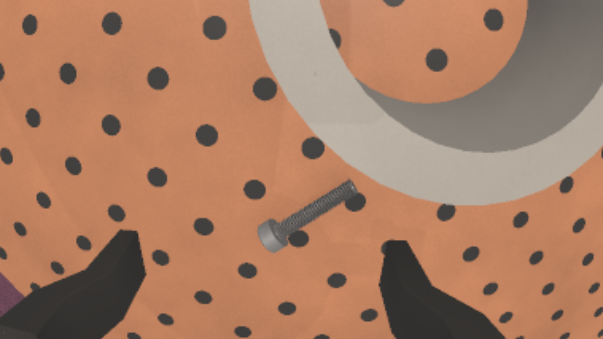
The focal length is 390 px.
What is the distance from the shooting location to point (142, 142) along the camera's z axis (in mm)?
129

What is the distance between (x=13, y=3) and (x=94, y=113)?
0.06 metres

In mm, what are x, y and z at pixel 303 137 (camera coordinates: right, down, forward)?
(1, -11, 129)

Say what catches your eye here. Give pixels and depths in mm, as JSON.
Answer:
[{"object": "bolt", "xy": [279, 231], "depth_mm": 134}]

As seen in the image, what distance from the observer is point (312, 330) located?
163mm

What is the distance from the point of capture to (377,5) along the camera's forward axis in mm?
112

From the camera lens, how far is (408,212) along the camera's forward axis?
0.14 meters

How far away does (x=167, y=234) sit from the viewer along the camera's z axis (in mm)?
143

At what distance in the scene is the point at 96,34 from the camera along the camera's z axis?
113 millimetres

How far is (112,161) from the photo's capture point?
131 millimetres

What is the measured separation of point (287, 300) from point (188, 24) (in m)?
0.11

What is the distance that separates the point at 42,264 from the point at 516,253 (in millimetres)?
217

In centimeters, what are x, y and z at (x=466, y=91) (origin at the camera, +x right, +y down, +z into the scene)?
(5.7, -2.7, 12.2)

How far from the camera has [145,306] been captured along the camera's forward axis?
15.8 centimetres
